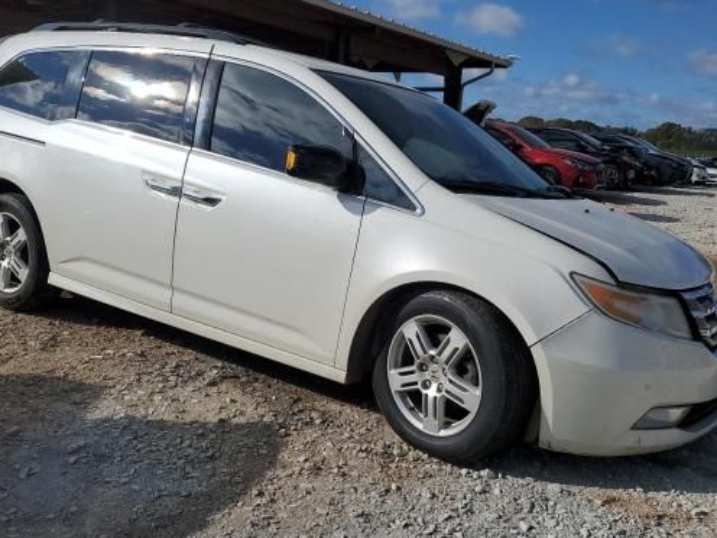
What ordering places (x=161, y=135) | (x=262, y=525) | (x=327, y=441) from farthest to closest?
(x=161, y=135) > (x=327, y=441) > (x=262, y=525)

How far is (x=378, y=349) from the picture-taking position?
3709mm

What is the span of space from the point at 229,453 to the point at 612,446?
1.65 m

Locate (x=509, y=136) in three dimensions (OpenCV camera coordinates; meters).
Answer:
(3.41, -2.98, 17.73)

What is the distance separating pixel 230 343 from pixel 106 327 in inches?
49.0

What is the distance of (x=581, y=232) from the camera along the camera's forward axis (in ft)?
11.9

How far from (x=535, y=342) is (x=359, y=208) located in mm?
1022

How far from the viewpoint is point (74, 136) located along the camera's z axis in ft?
15.0

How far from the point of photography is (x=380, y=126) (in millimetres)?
3894

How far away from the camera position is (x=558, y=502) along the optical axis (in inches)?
127

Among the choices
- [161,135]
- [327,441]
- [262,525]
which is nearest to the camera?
[262,525]

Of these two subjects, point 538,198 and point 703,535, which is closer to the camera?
point 703,535

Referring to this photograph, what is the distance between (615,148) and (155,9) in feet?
50.5

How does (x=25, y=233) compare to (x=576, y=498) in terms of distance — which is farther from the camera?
(x=25, y=233)

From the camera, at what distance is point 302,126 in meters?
3.96

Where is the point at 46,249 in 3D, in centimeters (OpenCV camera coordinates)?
(-189, -12, 474)

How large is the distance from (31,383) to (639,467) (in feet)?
9.87

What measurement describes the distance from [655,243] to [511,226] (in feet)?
3.03

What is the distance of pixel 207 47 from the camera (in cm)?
432

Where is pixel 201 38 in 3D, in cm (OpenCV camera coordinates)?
(-88, -129, 442)

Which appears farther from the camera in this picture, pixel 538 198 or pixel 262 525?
pixel 538 198

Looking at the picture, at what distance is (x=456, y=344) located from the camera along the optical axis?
339cm

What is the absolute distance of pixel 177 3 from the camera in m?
13.6
